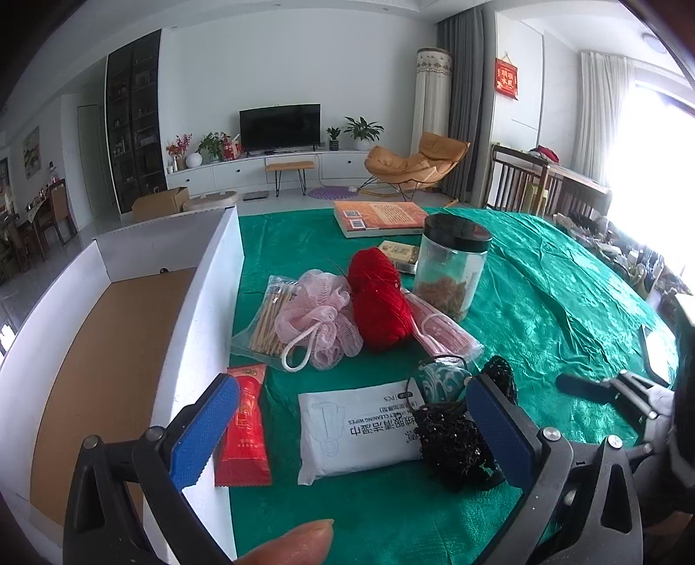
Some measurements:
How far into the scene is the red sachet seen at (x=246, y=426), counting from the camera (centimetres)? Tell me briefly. Its depth is about 18.1 centimeters.
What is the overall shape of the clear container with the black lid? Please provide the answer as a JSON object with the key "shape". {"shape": "cylindrical"}
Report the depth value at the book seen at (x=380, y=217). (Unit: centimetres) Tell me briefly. 54.7 centimeters, roughly.
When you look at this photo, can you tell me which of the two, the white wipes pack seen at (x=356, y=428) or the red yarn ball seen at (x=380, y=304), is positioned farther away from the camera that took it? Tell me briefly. The red yarn ball is further.
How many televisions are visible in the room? One television.
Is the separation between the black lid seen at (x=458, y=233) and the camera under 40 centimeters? Yes
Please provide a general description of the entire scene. The photo shows a table with a green covering in a bright living area, with household items such as a bath pouf, red yarn, a jar and packets on it. An open white box stands at the left, and the gripper's jaws extend into the foreground. In the background are a low white cabinet, plants and a tan lounge chair.
